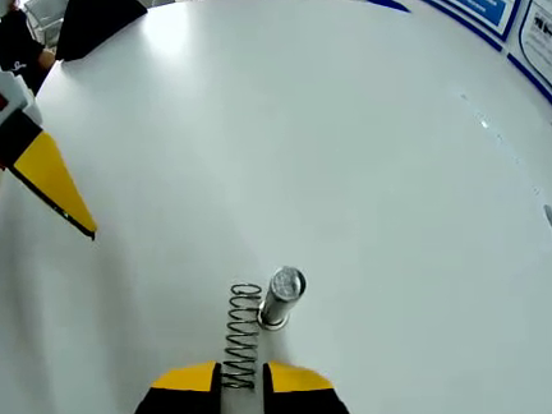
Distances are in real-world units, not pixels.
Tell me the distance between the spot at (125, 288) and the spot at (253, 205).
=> About 0.090m.
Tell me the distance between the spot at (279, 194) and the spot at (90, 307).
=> About 0.133m.
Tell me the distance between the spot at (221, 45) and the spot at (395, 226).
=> About 0.287m.
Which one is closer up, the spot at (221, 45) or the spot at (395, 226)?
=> The closer one is the spot at (395, 226).
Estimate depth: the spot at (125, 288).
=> Its depth is about 0.126m.
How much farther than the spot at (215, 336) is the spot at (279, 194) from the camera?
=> 0.050m farther.
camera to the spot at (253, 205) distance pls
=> It's 0.163m away.
